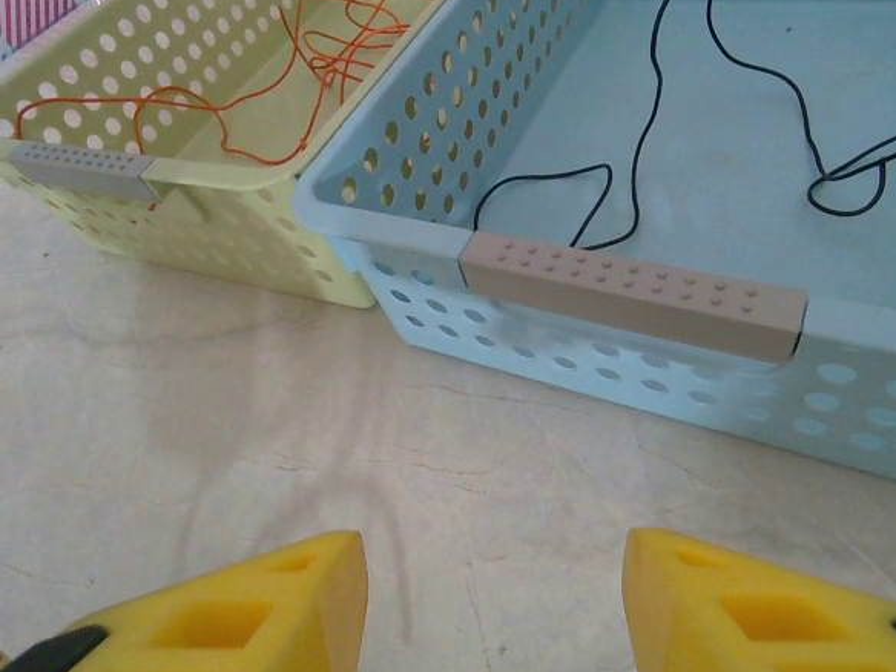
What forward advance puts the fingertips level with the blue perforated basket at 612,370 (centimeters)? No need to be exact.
Roughly 10 cm ahead of the tips.

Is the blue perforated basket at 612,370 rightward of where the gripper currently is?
Yes.

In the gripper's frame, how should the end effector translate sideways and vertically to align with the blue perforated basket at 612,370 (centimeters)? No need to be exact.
You'd move 4 cm to the right and 2 cm down.

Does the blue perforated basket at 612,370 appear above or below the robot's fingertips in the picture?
The blue perforated basket at 612,370 appears above the robot's fingertips in the picture.

